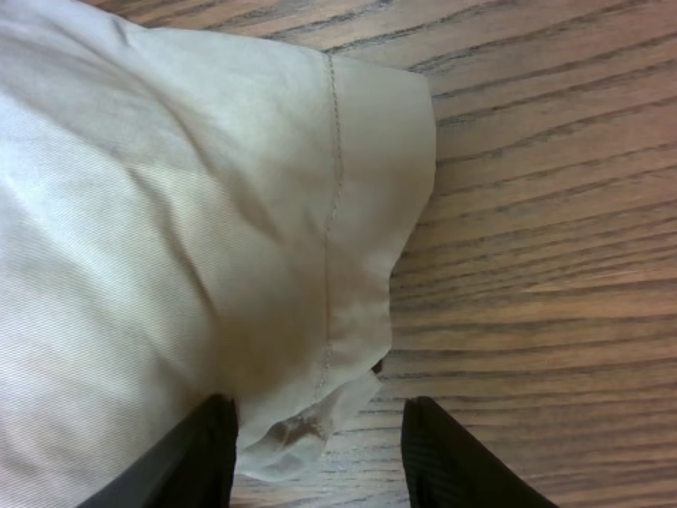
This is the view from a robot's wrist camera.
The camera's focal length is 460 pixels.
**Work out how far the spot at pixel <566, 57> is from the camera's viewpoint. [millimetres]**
Roughly 137 millimetres from the viewpoint.

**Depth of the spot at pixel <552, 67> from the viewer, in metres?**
0.138 metres from the camera.

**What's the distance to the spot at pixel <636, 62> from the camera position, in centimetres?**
Approximately 13.7 centimetres.

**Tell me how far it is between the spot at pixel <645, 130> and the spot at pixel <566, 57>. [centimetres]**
About 3.3 centimetres.

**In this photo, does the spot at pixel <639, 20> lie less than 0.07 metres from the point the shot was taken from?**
No.

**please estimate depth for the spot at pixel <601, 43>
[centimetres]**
About 13.6 centimetres.

